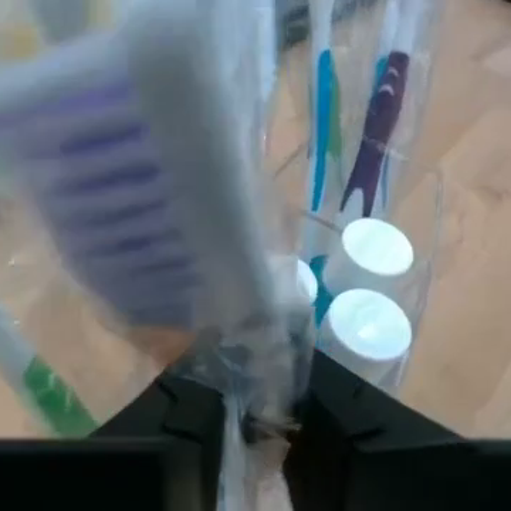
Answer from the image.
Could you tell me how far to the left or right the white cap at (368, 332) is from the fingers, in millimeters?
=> 33mm to the right.
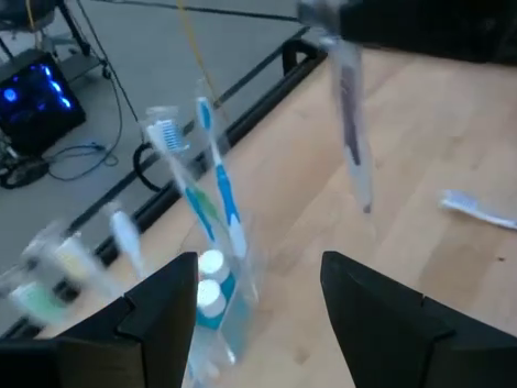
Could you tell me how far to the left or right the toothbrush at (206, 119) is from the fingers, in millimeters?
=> 26mm to the left.
